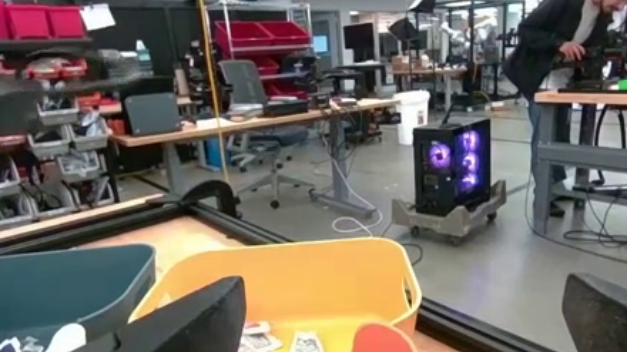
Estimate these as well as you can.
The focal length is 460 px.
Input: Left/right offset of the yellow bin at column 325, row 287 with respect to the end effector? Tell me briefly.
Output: Something like 4.1 cm to the left.
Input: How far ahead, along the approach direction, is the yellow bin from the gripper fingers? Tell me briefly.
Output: Something like 29.5 cm.
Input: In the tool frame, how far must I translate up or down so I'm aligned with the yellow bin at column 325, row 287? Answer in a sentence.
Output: Move 16.7 cm down.
